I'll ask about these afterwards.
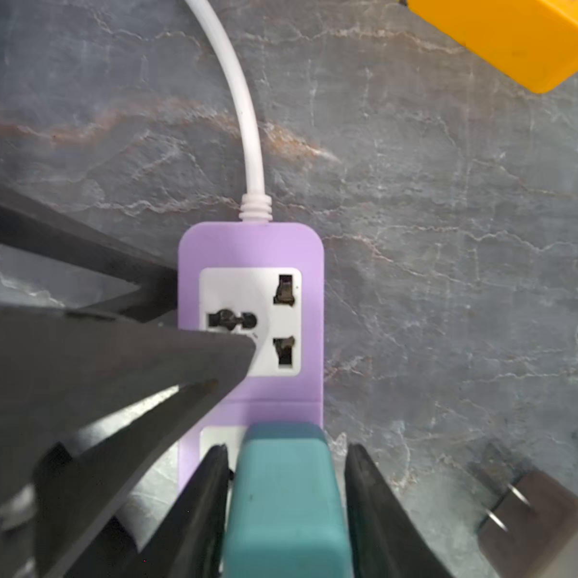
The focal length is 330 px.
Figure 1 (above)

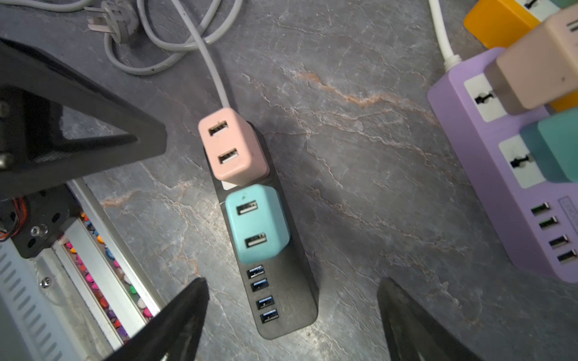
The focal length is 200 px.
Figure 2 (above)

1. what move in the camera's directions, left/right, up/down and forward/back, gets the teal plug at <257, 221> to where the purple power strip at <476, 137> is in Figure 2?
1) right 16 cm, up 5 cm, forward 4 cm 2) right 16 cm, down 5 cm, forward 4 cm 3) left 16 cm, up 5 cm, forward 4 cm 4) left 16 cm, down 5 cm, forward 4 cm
1) right 16 cm, up 5 cm, forward 4 cm
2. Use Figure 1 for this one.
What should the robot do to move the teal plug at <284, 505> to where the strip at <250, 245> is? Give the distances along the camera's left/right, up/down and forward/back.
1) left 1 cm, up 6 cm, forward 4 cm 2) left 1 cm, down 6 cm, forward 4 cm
1) left 1 cm, up 6 cm, forward 4 cm
